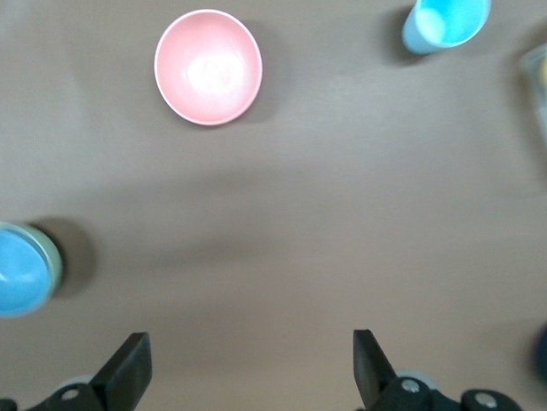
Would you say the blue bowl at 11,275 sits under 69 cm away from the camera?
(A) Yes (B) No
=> (A) Yes
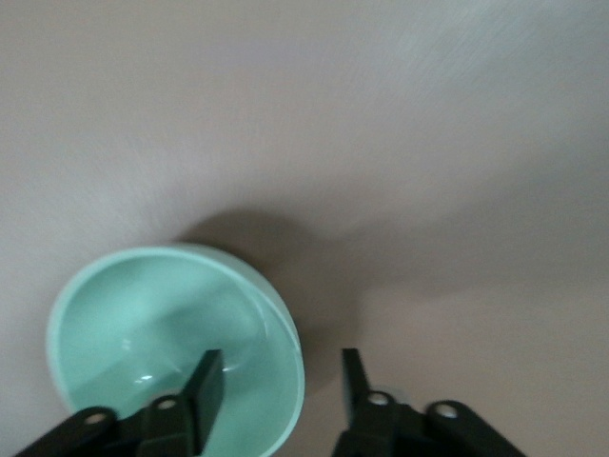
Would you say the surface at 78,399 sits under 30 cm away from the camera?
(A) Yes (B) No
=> (A) Yes
